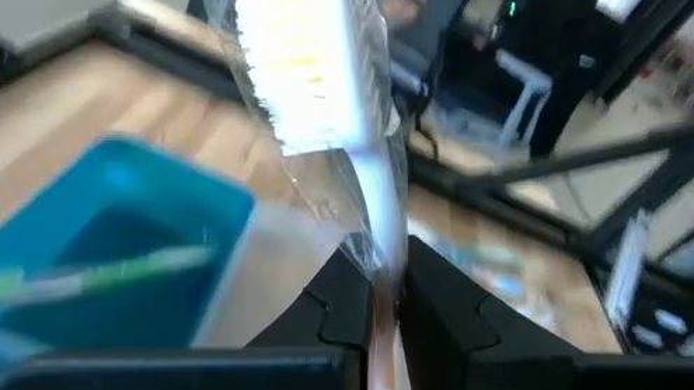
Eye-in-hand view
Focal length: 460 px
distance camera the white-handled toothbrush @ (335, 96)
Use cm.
7.5 centimetres.
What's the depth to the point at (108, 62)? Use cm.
52.6 centimetres.
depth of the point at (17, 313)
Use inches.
11.2 inches.
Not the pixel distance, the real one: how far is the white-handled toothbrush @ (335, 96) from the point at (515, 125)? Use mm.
2174 millimetres.
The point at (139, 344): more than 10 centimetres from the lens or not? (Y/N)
Y.
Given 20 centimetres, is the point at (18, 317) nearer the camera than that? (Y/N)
N.
